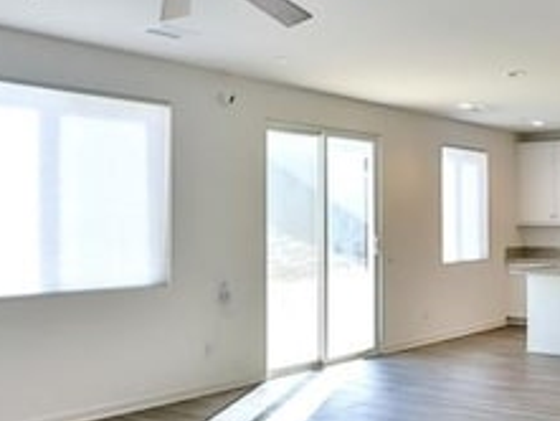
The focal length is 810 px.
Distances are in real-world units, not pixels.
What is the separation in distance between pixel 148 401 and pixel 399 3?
3.37 meters

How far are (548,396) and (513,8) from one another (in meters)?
3.09

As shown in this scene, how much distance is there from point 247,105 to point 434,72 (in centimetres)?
155

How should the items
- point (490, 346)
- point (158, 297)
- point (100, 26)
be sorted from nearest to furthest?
point (100, 26) → point (158, 297) → point (490, 346)

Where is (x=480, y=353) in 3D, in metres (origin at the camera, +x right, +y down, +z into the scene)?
(2.04, 1.45, 7.99)

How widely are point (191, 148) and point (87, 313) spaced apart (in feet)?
4.88

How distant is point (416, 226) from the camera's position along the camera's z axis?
851cm

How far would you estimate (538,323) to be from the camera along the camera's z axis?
8037 mm

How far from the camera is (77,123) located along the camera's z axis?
219 inches

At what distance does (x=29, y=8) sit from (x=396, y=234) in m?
4.60

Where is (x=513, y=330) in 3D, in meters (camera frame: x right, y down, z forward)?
(2.86, 1.47, 9.61)

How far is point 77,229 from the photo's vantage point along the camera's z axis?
5556 millimetres

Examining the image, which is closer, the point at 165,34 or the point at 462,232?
the point at 165,34

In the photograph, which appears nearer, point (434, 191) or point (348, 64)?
point (348, 64)

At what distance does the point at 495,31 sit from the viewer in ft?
16.2

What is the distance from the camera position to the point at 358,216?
7860 mm

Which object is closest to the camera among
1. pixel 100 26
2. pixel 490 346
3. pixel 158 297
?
pixel 100 26

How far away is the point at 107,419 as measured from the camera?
18.3 feet

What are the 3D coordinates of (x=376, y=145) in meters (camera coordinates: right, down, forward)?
(0.98, -0.64, 8.02)

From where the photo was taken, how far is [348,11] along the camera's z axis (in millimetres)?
4554

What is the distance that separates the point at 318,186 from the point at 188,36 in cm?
244

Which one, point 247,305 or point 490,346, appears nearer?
point 247,305

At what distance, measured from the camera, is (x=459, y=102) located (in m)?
7.88
